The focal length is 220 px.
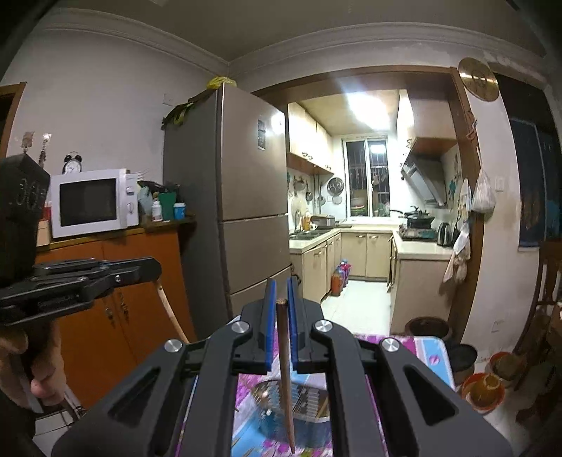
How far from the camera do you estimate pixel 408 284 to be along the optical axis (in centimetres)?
140.7

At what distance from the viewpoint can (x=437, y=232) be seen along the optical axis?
1.694 metres

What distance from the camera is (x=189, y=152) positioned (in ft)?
3.373

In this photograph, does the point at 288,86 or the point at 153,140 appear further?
the point at 288,86

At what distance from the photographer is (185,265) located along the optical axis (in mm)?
1134

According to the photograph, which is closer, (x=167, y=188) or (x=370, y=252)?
(x=167, y=188)

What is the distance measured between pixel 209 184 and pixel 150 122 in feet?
2.365

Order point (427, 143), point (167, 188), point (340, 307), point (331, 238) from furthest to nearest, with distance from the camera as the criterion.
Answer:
point (331, 238) > point (340, 307) > point (427, 143) > point (167, 188)

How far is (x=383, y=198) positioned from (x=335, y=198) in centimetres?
79.8

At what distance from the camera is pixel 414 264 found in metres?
1.365

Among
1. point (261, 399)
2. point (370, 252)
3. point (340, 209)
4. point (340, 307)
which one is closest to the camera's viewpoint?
point (261, 399)

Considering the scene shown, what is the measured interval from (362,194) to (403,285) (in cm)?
223.3

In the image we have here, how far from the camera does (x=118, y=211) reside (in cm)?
64.3

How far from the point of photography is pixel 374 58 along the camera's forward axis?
1.024 metres

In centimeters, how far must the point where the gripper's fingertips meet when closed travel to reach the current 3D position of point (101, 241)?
86.9

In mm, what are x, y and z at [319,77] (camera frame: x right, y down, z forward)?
(270, -1114, 1241)

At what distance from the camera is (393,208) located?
312.4 centimetres

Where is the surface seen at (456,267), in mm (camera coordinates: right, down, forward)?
(1165, 233, 1076)

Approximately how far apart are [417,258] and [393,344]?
161.5 cm

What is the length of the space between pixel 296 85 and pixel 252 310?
66.28 inches

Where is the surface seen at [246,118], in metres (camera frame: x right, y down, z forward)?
(-0.184, -0.587, 0.991)

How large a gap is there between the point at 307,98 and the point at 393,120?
162.0 centimetres

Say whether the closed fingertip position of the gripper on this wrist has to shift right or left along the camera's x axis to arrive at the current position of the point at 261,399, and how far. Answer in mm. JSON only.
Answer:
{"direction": "left", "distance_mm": 34}

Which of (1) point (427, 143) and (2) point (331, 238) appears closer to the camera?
(1) point (427, 143)

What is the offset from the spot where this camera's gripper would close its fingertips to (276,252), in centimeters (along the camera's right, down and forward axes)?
(-3.6, 7.8, 114.2)

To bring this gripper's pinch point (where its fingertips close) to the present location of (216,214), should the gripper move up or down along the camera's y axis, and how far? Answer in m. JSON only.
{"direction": "up", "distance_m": 0.119}

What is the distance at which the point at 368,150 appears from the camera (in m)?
3.179
